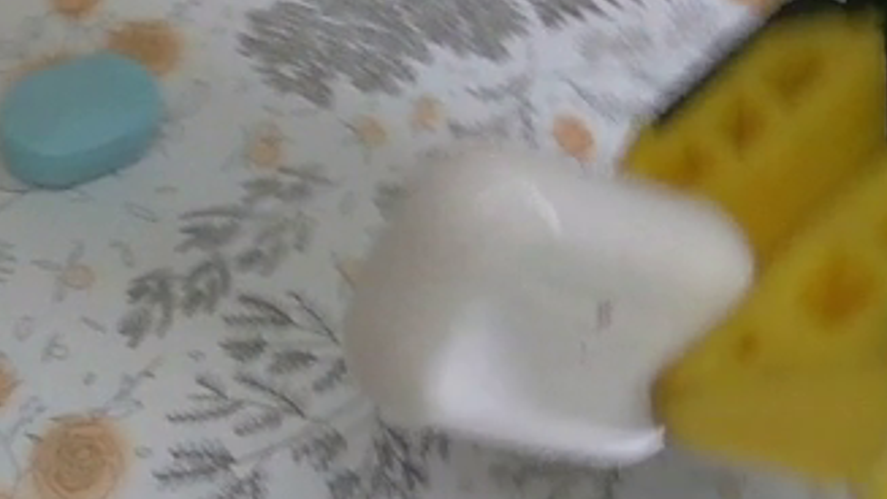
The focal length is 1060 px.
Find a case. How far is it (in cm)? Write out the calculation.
Location: (546, 291)
Endpoints: (369, 256), (679, 354)
Size in pixels = sqrt((679 - 369)^2 + (354 - 256)^2) = 325 px
Real size: about 4.7 cm
Depth = focal length * real size / size in pixels = 1060 * 4.7 / 325 = 15.3 cm
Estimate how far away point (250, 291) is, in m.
0.374
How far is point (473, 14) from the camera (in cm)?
49.7
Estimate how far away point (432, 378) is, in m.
0.143
